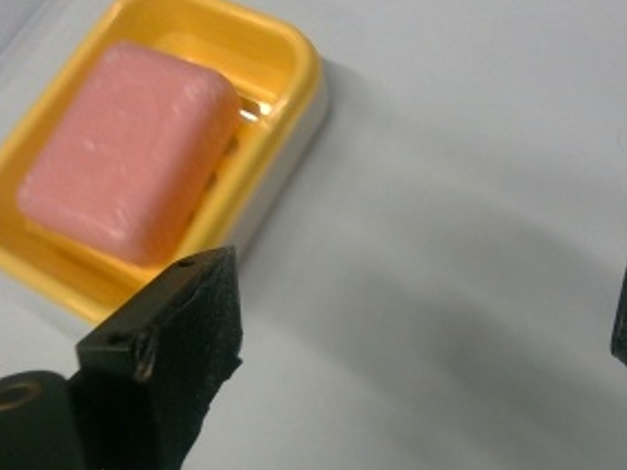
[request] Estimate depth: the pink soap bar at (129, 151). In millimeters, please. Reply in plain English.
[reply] In this image, the depth of the pink soap bar at (129, 151) is roughly 166 millimeters.
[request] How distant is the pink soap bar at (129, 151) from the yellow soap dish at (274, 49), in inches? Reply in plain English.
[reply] A straight line from the yellow soap dish at (274, 49) to the pink soap bar at (129, 151) would be 2.7 inches long.
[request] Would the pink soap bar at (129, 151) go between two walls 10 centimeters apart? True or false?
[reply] True
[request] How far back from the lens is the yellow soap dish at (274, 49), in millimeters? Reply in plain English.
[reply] The z-distance from the camera to the yellow soap dish at (274, 49) is 188 millimeters.
